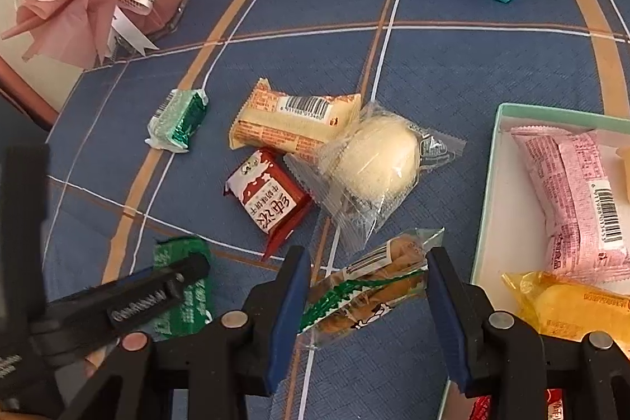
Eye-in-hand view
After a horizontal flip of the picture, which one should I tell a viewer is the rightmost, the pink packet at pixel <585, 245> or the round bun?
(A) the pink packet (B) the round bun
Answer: B
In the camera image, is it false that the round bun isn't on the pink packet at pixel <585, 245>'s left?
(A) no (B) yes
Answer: B
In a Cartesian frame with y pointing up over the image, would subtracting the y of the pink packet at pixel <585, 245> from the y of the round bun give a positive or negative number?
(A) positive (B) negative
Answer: A
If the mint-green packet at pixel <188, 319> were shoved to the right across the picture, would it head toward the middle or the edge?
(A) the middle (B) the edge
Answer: A
